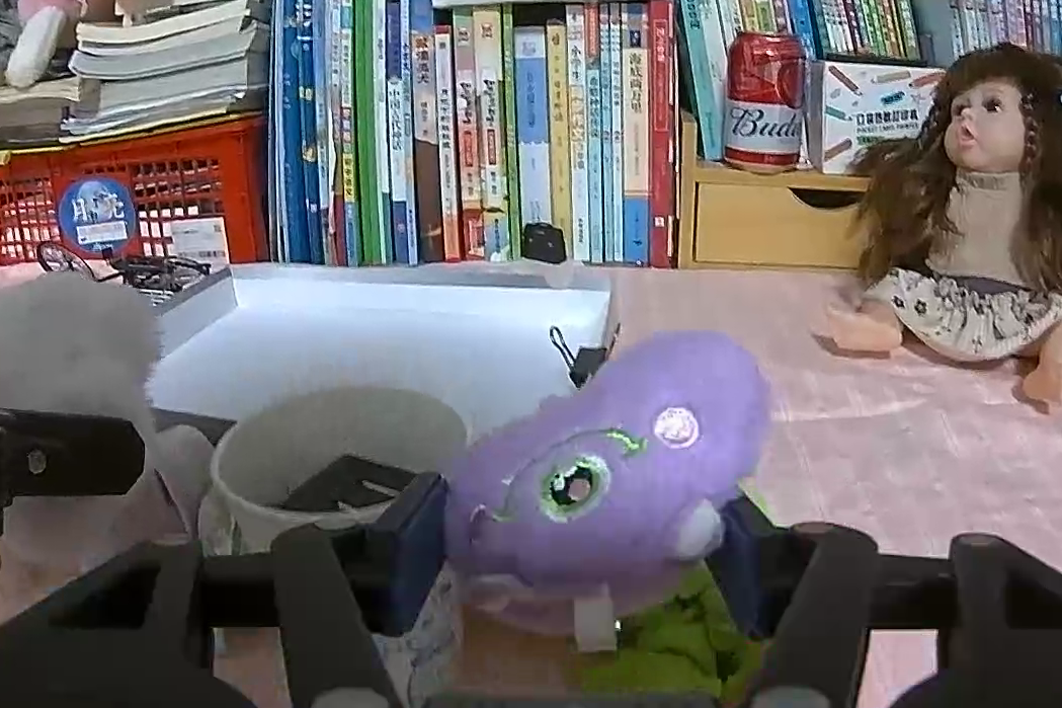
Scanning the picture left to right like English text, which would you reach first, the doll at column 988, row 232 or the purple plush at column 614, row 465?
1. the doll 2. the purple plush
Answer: 2
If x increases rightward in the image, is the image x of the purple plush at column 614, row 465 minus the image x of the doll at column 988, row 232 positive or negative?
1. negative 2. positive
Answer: 1
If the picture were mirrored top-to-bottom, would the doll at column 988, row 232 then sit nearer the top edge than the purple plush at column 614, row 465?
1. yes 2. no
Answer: 2
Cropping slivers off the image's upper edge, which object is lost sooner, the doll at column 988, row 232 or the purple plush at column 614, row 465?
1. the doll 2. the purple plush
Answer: 1
